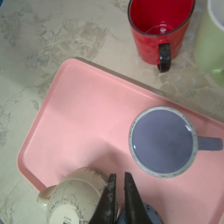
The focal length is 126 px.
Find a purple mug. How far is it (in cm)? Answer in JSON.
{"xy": [162, 141], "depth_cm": 14.2}
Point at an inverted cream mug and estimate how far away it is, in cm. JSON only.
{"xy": [69, 198], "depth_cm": 15.9}
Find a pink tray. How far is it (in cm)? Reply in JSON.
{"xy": [79, 116], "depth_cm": 27.3}
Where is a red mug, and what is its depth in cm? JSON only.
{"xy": [153, 44], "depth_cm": 18.0}
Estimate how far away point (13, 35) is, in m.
0.377
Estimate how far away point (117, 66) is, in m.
0.270
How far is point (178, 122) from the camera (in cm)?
13.9
